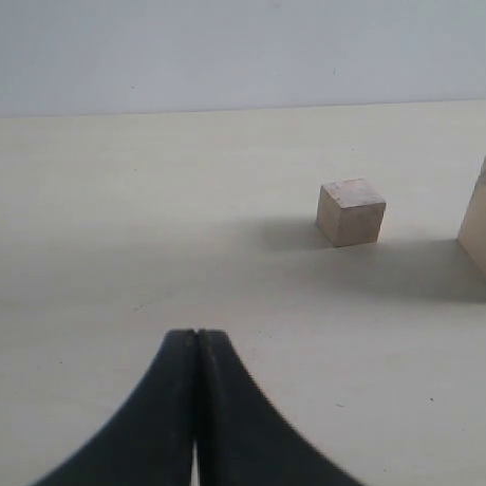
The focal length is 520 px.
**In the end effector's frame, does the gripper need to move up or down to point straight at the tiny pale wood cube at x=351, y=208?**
Down

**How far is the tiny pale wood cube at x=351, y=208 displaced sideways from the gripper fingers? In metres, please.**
Right by 0.122 m

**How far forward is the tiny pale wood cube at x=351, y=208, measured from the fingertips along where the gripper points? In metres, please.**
0.295 m

